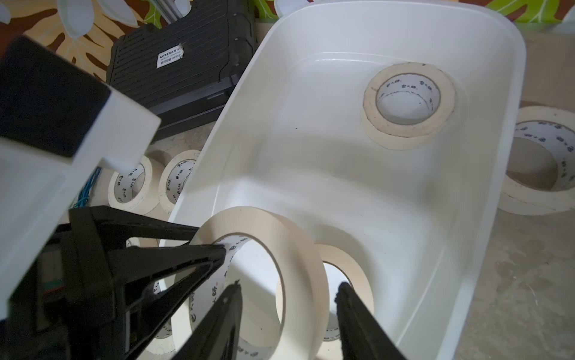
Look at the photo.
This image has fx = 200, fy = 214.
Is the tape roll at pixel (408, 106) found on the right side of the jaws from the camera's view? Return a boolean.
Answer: true
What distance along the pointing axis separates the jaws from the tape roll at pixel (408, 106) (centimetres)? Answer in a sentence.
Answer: Moving straight along its axis, the tool tip reaches the level of the tape roll at pixel (408, 106) after 26.9 cm.
